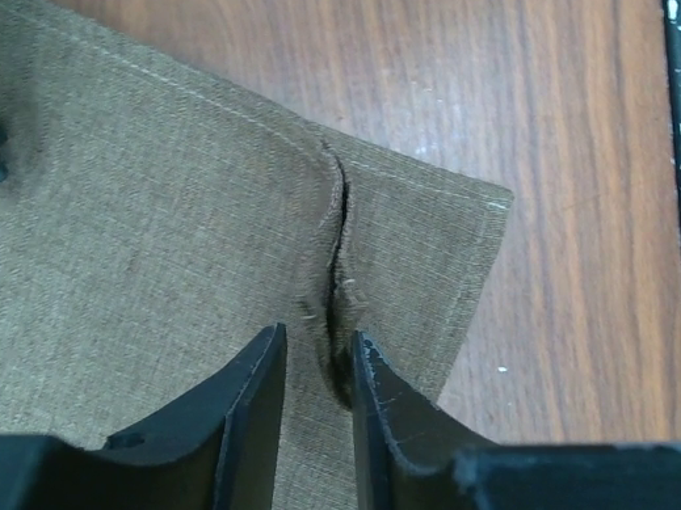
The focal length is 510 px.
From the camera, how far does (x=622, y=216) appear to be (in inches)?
7.25

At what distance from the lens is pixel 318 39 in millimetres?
180

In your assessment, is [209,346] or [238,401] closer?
[238,401]

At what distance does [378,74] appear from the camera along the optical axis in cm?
18.1

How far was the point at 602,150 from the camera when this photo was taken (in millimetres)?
184

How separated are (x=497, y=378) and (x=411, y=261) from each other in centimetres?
5.3

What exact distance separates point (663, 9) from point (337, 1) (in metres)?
0.12

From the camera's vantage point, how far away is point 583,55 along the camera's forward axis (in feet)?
0.60

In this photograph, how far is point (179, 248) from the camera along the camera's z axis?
17.6 cm

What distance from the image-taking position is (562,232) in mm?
184

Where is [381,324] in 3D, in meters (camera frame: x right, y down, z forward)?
(0.014, 0.024, 0.178)

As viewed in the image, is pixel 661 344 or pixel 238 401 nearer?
pixel 238 401

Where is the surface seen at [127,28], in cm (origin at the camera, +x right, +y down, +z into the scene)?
(-7.4, -7.9, 17.8)

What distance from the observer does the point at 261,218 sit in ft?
0.58

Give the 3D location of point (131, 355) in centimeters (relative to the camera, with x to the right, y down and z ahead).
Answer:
(-7.2, 3.5, 17.7)

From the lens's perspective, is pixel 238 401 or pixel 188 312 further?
pixel 188 312

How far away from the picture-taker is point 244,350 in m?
0.12

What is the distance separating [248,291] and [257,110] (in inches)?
2.44

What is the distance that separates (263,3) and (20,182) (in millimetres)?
104

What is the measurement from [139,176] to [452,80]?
4.50 inches
